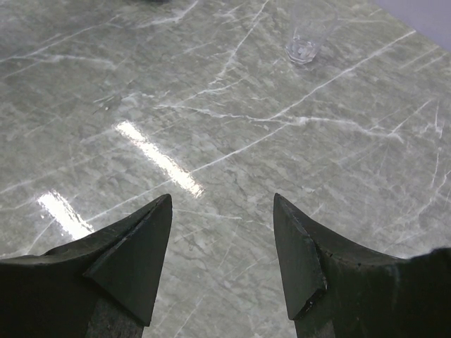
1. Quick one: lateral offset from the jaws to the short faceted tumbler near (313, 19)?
Something like 14.2 cm right.
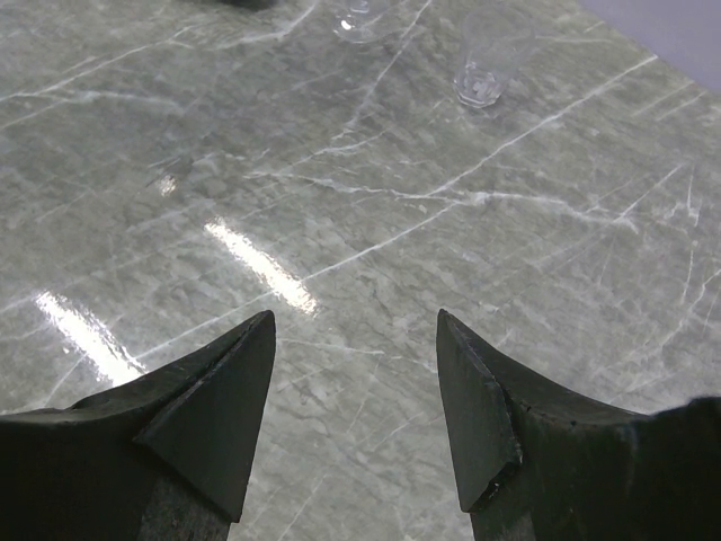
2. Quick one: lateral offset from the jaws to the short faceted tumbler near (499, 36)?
Something like 14.1 cm right.
